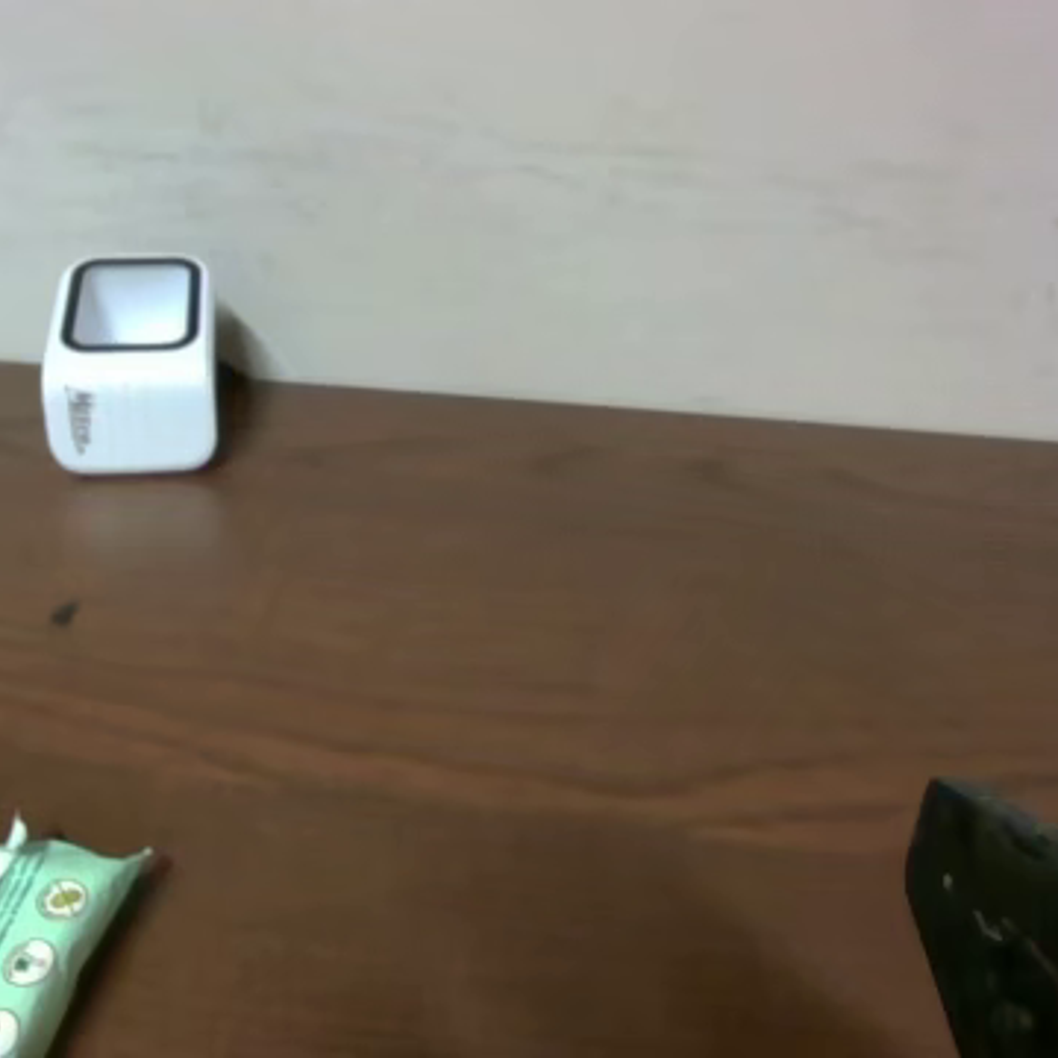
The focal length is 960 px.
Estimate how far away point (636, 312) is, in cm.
58.0
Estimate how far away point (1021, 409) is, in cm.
57.8
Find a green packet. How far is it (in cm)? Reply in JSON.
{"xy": [45, 891], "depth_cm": 25.5}
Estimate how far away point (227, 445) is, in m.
0.550
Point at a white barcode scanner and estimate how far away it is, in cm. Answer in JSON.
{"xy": [130, 362], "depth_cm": 48.7}
